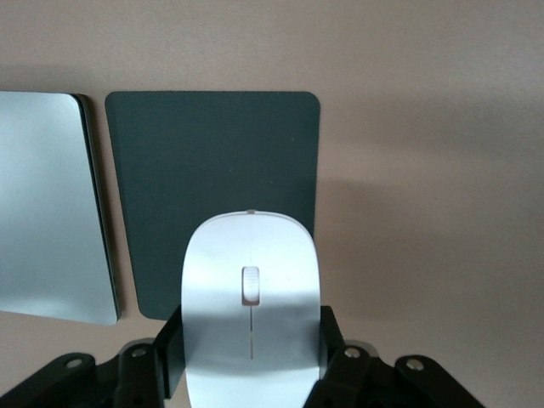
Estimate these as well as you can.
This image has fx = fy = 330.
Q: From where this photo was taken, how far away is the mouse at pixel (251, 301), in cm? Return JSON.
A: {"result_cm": 13.4}
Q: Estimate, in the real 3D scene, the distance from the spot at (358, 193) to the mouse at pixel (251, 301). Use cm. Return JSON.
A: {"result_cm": 13.9}
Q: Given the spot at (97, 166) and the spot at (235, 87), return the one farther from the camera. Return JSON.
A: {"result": "spot at (97, 166)"}
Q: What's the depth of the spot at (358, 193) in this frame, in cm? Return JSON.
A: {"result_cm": 24.3}
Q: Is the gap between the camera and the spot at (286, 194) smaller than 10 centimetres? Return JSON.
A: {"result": false}
